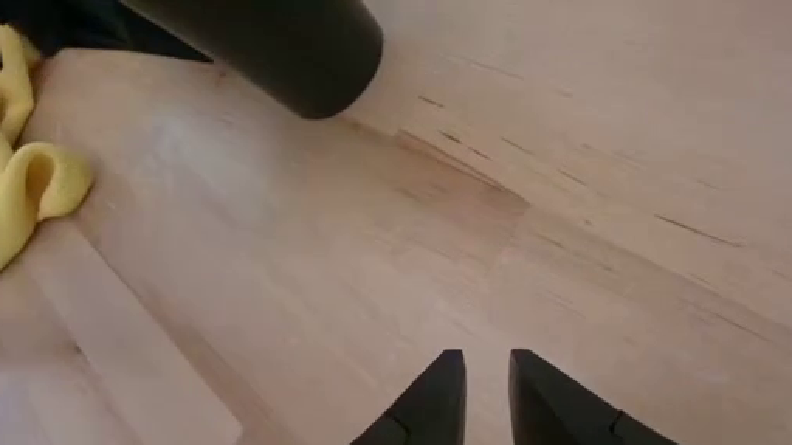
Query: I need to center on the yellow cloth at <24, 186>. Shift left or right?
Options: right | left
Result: left
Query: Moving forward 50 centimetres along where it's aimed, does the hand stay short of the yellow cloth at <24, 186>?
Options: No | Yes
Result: No
